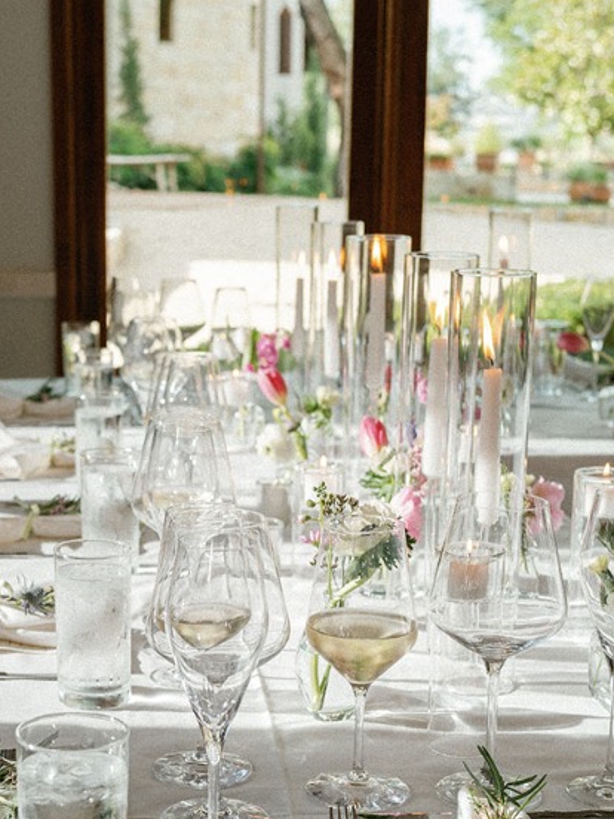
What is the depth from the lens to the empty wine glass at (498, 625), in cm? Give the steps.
Opposite edges: (448, 540), (492, 756)
Actual size parallel to the image plane ≈ 19.7 cm
Apparent size = √((492 - 448)² + (756 - 540)²) = 220 px
Focal length ≈ 1620 px
Depth = focal length × actual size / apparent size = 1620 × 19.7 / 220 = 145.1 cm
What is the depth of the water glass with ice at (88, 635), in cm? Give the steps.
Opposite edges: (92, 539), (92, 710)
Actual size parallel to the image plane ≈ 18.0 cm
Apparent size = 710 - 539 = 171 px
Depth = focal length × actual size / apparent size = 1620 × 18.0 / 171 = 170.5 cm
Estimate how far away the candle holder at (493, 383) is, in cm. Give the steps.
Opposite edges: (498, 269), (485, 529)
Actual size parallel to the image plane ≈ 28.6 cm
Apparent size = √((498 - 485)² + (529 - 269)²) = 260 px
Depth = focal length × actual size / apparent size = 1620 × 28.6 / 260 = 178.2 cm
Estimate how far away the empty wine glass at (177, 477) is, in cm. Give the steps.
Opposite edges: (161, 407), (160, 534)
Actual size parallel to the image plane ≈ 16.3 cm
Apparent size = √((161 - 160)² + (534 - 407)²) = 127 px
Depth = focal length × actual size / apparent size = 1620 × 16.3 / 127 = 207.9 cm
